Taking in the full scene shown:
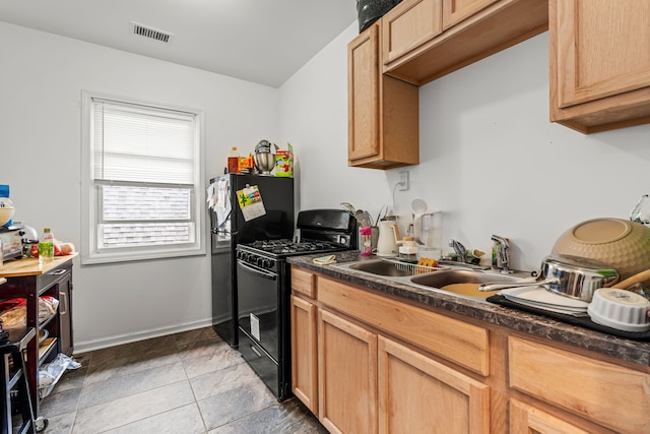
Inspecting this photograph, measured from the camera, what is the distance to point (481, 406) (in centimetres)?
85

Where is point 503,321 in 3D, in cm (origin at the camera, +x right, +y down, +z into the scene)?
(46, 27, 79)

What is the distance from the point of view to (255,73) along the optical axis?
3.13 meters

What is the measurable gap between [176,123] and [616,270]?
3275 millimetres

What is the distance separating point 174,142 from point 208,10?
4.17ft

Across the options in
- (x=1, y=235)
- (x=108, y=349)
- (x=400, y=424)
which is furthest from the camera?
(x=108, y=349)

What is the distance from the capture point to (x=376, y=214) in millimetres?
2148

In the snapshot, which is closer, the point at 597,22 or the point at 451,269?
the point at 597,22

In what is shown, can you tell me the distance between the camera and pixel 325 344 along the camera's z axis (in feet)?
5.02

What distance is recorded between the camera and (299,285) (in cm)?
173

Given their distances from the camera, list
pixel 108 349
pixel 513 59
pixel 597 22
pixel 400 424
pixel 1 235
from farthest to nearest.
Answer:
pixel 108 349 > pixel 1 235 > pixel 513 59 > pixel 400 424 > pixel 597 22

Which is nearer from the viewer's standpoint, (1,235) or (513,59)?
(513,59)

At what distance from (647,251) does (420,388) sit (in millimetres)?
758

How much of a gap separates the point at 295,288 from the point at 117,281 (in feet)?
6.24

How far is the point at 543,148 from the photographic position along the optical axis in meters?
1.28

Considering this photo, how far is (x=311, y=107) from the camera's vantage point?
2.86 metres

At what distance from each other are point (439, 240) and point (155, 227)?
2540 mm

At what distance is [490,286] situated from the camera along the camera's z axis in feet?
3.19

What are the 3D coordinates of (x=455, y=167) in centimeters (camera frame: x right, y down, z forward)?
(69, -26, 163)

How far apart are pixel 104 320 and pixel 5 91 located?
75.7 inches

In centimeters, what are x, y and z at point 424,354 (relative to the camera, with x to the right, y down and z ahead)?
(33, 46, 104)

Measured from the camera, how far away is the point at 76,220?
2.53 m

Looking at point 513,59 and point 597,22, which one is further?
point 513,59
